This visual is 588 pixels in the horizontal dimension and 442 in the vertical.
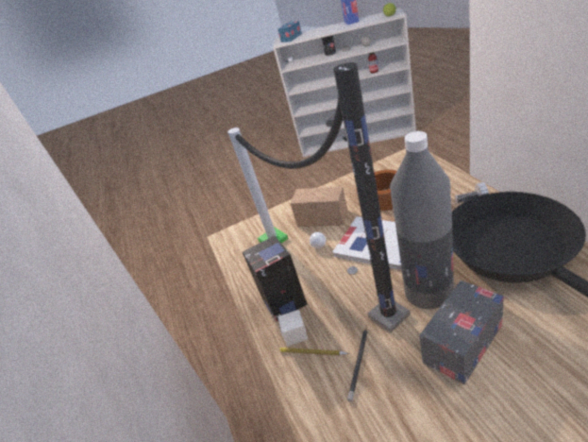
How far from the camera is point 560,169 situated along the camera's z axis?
1011mm

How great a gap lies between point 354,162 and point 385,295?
250 mm

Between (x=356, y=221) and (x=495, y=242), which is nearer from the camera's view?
(x=495, y=242)

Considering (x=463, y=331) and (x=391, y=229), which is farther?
(x=391, y=229)

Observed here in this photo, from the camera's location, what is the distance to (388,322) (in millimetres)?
724

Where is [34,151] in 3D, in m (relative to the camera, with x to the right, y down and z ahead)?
(-0.461, -0.123, 0.808)

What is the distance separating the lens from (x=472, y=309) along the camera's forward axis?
634mm

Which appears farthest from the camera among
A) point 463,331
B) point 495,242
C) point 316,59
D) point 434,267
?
point 316,59

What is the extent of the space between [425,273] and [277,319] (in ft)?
0.942

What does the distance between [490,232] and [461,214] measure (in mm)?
67

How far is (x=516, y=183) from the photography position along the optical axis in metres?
1.172

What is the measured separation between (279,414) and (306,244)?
29.53 inches

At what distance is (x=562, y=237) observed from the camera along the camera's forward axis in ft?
2.573

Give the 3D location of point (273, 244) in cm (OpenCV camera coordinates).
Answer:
(-3.7, 4.2, 78.4)

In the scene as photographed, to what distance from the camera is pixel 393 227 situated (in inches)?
36.35

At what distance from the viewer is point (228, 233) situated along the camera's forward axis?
108.1cm

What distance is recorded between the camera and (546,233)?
2.645ft
